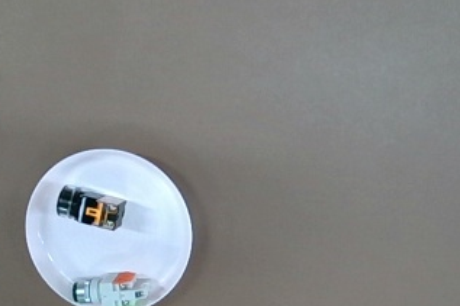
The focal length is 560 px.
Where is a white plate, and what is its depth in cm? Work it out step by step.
Location: (150, 247)
Edge pixels: (26, 232), (190, 232)
Size in pixels = 190 - 26 = 164 px
True size ≈ 18.2 cm
Distance from the camera = focal length · true size / size in pixels = 560 · 18.2 / 164 = 62.1 cm
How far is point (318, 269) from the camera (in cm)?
61.5
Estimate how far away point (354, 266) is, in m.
0.61
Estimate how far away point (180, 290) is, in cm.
63.5
